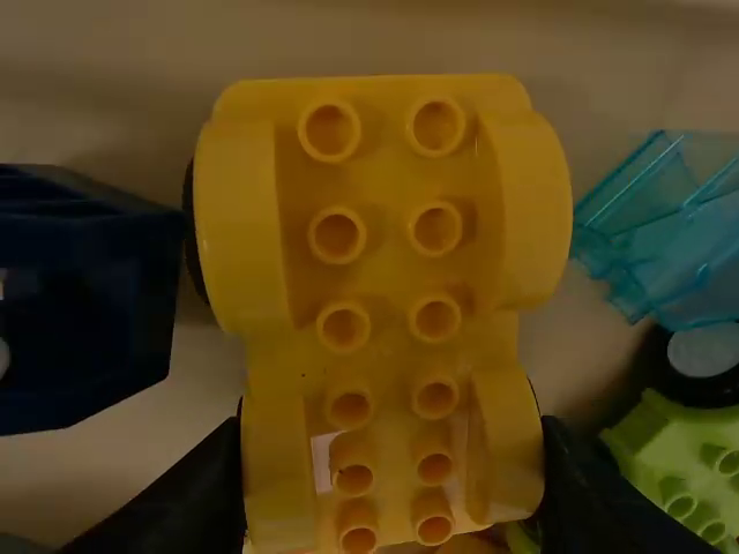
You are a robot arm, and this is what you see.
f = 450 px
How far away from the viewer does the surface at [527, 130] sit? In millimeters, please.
70
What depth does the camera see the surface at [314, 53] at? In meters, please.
0.086
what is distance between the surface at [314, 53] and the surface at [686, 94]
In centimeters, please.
8.3
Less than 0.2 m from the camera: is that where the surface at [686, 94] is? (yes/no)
yes
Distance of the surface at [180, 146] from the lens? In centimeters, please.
8.8
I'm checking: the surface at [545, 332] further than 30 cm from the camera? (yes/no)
no
